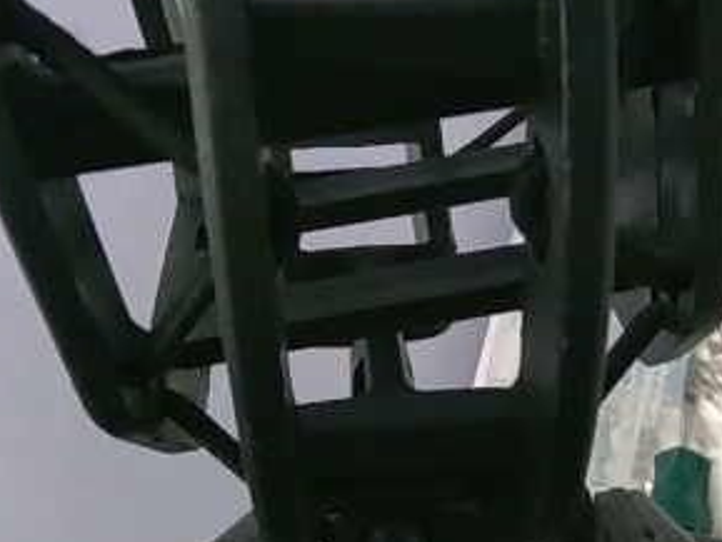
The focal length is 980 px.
Input: camera to pixel column 26, row 198 distance pls
Answer in a sentence.
Output: Along the camera's viewing axis, pixel column 26, row 198 is 96 millimeters out.
Input: distance from camera to pixel column 598, row 28? Answer in a sentence.
Output: Pixel column 598, row 28 appears at a camera distance of 78 millimeters.
Input: How far is pixel column 6, row 438 from me, looking through this camera? Answer in a sentence.
Output: From where the picture was taken, pixel column 6, row 438 is about 778 millimeters away.
Input: Let me know the depth of pixel column 61, row 126. Answer in a sentence.
Output: Pixel column 61, row 126 has a depth from the camera of 95 millimeters.
Input: What distance is pixel column 93, row 76 from the camera at? Answer in a sentence.
Output: Pixel column 93, row 76 sits 92 millimeters from the camera.
Input: how about pixel column 640, row 380, is it farther than 230 millimeters from the camera
Output: yes
Input: How far from the camera would you say pixel column 16, row 353 is? Answer in a sentence.
Output: Pixel column 16, row 353 lies at roughly 781 millimeters from the camera.
